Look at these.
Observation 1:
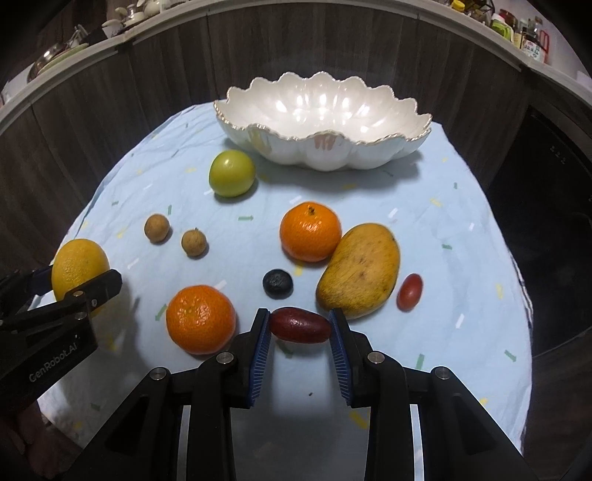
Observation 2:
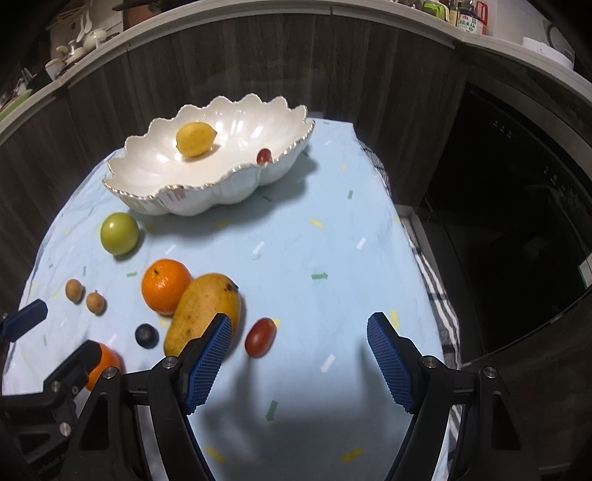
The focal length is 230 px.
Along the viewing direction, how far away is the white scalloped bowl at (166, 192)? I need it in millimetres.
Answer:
Close to 162 millimeters.
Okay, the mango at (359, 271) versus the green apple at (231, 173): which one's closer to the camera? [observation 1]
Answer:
Pretty sure it's the mango.
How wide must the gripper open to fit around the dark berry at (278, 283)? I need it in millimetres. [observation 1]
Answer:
roughly 21 millimeters
